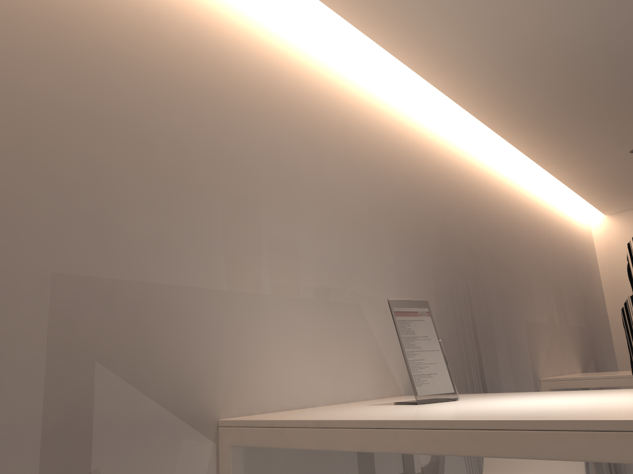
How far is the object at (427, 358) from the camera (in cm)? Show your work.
Edges: (420, 299), (427, 403)
Physical size ≈ 33.4 cm
Size in pixels = √((427 - 420)² + (403 - 299)²) = 104 px
Focal length ≈ 550 px
Depth = focal length · physical size / size in pixels = 550 · 33.4 / 104 = 176.6 cm
